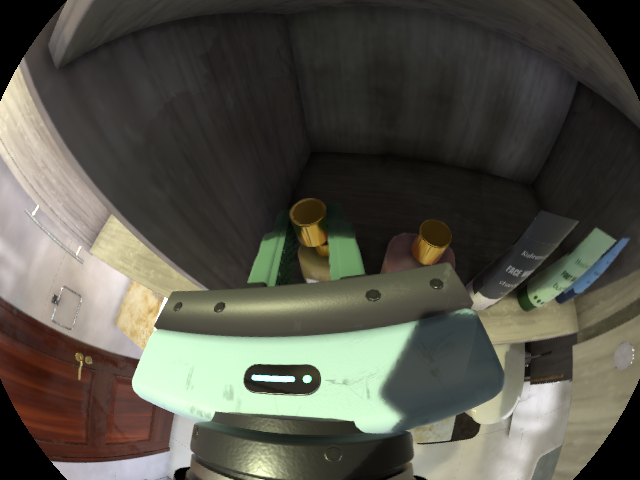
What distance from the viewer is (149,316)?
0.70 m

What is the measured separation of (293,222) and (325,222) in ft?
0.07

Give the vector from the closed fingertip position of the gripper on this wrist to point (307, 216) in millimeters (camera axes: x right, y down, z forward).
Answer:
(-2, 1, -22)

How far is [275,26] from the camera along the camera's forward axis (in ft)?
0.50

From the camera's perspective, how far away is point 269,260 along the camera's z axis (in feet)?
0.33

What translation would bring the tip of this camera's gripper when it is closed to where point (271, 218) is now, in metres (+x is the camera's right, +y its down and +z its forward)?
(-0.052, -0.010, 0.094)

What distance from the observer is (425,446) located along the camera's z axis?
76.4 cm

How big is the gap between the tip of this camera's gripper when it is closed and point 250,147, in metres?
0.10

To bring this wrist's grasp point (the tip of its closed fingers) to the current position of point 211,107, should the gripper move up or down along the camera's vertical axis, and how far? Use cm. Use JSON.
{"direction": "up", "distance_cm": 8.0}

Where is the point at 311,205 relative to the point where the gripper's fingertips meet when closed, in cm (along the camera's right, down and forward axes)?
(0.1, -0.6, -1.7)

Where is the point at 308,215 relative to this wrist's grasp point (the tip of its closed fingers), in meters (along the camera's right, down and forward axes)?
(-0.001, 0.001, -0.021)

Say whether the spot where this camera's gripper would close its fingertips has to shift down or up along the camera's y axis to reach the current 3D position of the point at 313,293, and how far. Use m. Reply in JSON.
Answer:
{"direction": "down", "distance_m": 0.033}

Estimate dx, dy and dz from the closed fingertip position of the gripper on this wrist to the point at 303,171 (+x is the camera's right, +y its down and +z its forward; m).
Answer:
(-0.021, -0.096, 0.180)

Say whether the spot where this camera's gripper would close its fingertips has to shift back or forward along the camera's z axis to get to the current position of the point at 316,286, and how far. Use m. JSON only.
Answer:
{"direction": "back", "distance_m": 0.086}

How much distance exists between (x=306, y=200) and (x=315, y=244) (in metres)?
0.03

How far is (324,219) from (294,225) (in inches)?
0.76

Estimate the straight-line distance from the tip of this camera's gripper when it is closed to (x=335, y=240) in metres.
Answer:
0.05

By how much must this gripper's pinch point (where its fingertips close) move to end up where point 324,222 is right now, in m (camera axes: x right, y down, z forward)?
(0.009, 0.005, -0.019)

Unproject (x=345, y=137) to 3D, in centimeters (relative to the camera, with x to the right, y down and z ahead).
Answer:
(4.3, -17.4, 32.5)

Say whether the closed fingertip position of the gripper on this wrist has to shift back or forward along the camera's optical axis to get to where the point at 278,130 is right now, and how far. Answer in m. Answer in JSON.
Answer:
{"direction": "forward", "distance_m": 0.076}
